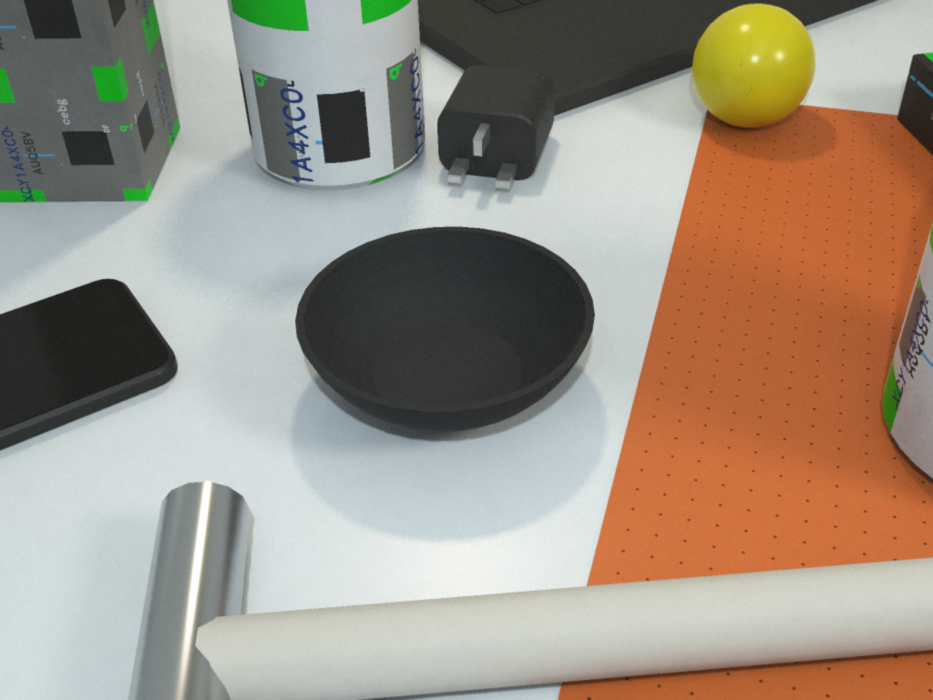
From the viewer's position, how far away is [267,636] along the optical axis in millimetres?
290

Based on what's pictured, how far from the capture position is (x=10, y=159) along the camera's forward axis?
489 mm

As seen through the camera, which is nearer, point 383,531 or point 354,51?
point 383,531

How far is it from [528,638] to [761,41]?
0.321 m

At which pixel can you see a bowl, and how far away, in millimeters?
[445, 326], 422 millimeters

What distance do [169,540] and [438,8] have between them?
1.326 ft

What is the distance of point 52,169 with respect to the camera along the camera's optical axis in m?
0.492

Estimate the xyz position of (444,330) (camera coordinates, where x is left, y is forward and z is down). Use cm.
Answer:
(0.8, 42.0, -0.7)

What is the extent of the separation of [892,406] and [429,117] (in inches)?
11.11

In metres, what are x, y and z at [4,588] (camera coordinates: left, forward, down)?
(0.140, 0.336, 0.072)

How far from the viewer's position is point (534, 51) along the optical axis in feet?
1.915

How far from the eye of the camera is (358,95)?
0.473 meters

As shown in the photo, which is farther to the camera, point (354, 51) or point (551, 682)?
point (354, 51)

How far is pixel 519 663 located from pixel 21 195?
33.7 cm

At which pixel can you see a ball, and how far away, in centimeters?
[753,65], 50.0 centimeters

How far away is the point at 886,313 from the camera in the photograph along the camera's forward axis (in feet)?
1.402

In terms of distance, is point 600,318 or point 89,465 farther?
point 600,318

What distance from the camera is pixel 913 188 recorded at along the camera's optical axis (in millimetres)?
495

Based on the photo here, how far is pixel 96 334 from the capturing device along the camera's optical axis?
1.365ft
